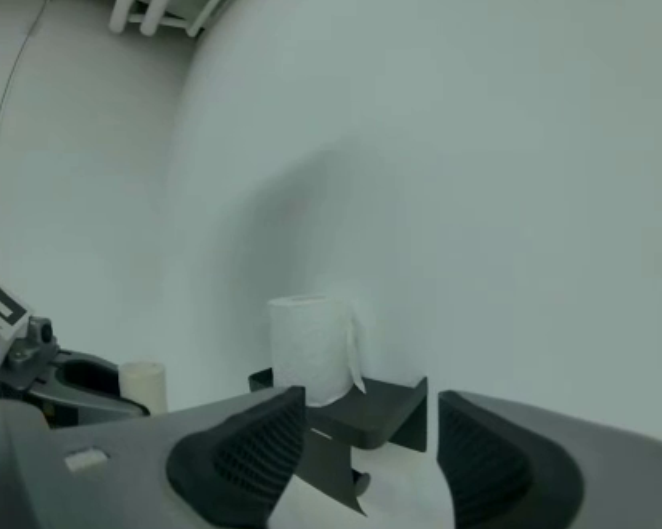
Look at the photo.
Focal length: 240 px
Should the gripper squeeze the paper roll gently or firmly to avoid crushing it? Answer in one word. Gently
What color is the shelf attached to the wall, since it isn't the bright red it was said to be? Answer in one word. Black
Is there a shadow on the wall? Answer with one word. Yes
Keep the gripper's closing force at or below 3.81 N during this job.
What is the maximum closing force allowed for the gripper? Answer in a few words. 3.81 N
The holder seen at column 389, row 413 is it farther from camera than the spot at pixel column 496, row 417? yep
